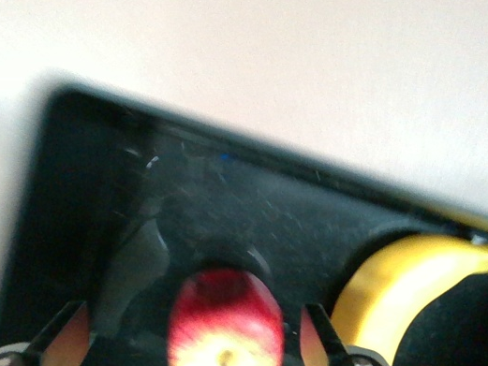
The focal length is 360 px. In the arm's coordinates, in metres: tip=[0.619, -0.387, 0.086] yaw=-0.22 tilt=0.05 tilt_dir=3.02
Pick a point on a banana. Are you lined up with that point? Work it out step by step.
Banana: pixel (417, 268)
Going straight down, the gripper lands at: (203, 288)
Error right in the picture ≈ 0.128 m
Error up in the picture ≈ 0.004 m
Picture right, in the arm's axes = (cos(yaw), sin(yaw)) = (cos(-0.22), sin(-0.22)) = (0.976, -0.218)
Picture up, in the arm's axes = (-sin(yaw), cos(yaw)) = (0.218, 0.976)
Move = error right * picture right + error up * picture up = 0.128 * (0.976, -0.218) + 0.004 * (0.218, 0.976) = (0.126, -0.024) m
New position = tip + move = (0.619, -0.387) + (0.126, -0.024) = (0.745, -0.411) m
Distance to move = sqrt(0.126^2 + (-0.024)^2) = 0.128 m
Lined up (within 0.02 m)? 0.128 >= 0.02, so no
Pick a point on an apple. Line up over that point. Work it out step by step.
Apple: pixel (226, 321)
Going straight down, the gripper lands at: (203, 288)
Error right in the picture ≈ 0.014 m
Error up in the picture ≈ -0.010 m
Picture right, in the arm's axes = (cos(yaw), sin(yaw)) = (cos(-0.22), sin(-0.22)) = (0.976, -0.218)
Picture up, in the arm's axes = (-sin(yaw), cos(yaw)) = (0.218, 0.976)
Move = error right * picture right + error up * picture up = 0.014 * (0.976, -0.218) + (-0.010) * (0.218, 0.976) = (0.011, -0.013) m
New position = tip + move = (0.619, -0.387) + (0.011, -0.013) = (0.630, -0.400) m
Distance to move = sqrt(0.011^2 + (-0.013)^2) = 0.017 m
Already lined up (within 0.02 m)? 0.017 < 0.02, so yes
